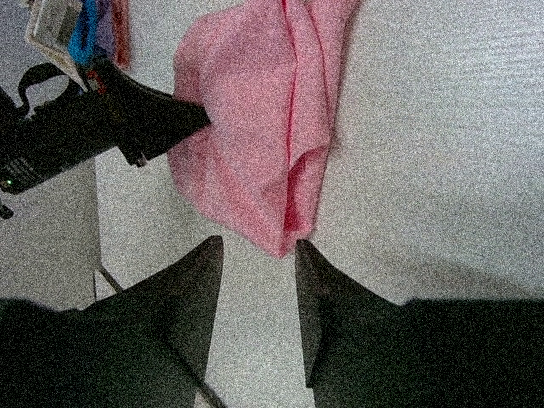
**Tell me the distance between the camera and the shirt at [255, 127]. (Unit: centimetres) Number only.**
31

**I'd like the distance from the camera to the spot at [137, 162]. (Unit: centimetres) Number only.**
35

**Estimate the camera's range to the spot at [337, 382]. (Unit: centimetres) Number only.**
7

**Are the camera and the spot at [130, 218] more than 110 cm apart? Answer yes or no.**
No.

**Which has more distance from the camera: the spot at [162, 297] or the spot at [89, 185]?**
spot at [89, 185]

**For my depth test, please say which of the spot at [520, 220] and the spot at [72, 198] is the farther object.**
spot at [72, 198]

